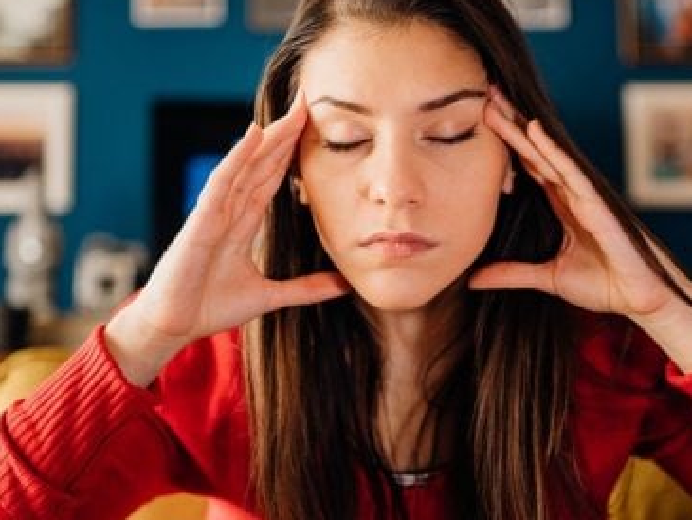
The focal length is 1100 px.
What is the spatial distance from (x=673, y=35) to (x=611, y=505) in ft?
6.87

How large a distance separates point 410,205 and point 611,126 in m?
2.30

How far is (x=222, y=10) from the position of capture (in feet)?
10.6

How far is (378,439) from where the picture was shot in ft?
3.87

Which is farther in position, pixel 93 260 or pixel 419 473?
pixel 93 260

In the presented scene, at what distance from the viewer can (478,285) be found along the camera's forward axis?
3.72 ft

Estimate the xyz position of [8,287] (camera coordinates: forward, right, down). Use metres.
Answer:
(3.09, -0.93, 0.08)

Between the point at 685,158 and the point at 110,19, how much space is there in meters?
1.69

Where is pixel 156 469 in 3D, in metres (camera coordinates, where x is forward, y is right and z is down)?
(1.11, -0.19, 0.21)

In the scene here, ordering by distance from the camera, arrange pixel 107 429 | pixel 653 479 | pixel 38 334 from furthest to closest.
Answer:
pixel 38 334, pixel 653 479, pixel 107 429

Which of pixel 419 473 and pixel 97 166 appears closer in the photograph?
pixel 419 473

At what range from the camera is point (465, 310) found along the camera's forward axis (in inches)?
47.9

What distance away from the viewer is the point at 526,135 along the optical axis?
109cm

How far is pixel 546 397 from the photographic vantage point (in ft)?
3.73

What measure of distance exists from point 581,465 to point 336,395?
27cm

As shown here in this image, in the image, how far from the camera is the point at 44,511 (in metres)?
0.98

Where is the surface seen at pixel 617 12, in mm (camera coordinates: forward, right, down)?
(3224, 787, -716)

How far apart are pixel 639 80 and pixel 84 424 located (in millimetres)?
2542

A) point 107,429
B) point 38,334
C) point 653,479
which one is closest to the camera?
point 107,429

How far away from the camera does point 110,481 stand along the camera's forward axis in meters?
1.05

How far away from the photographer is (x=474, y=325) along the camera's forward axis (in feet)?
3.94

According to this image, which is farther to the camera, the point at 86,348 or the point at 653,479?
the point at 653,479

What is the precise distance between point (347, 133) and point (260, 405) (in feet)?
0.96
